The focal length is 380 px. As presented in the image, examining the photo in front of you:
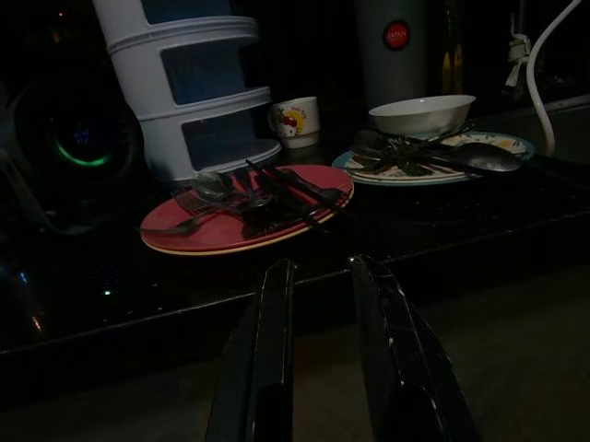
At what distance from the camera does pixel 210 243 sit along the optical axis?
13.18 inches

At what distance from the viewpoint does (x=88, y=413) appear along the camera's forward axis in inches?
12.10

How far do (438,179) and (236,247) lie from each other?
199mm

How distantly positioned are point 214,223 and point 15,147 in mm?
235

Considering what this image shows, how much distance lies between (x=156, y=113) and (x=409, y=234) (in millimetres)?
411

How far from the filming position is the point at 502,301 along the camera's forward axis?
1.107 ft

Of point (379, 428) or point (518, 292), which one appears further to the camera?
point (518, 292)

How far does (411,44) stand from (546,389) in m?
0.542

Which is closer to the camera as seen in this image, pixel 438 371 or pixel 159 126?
pixel 438 371

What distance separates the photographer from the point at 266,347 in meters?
0.072

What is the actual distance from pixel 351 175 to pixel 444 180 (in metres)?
0.100

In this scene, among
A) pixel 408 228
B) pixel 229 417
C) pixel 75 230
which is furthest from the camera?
pixel 75 230

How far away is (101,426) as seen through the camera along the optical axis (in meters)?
0.314

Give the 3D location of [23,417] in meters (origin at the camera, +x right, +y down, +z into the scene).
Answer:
(-0.214, 0.156, 0.296)

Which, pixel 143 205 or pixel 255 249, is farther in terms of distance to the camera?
pixel 143 205

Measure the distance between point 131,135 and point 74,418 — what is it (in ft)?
1.104

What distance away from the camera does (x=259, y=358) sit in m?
0.070

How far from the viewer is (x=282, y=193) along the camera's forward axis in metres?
0.371

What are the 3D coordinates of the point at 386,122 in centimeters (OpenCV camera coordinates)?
(13.4, -14.5, 56.6)

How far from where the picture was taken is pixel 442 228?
300 mm

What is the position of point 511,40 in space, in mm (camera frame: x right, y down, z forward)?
(446, -373, 785)

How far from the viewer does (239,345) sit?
7.4 centimetres

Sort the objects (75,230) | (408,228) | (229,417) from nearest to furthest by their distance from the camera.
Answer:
(229,417)
(408,228)
(75,230)
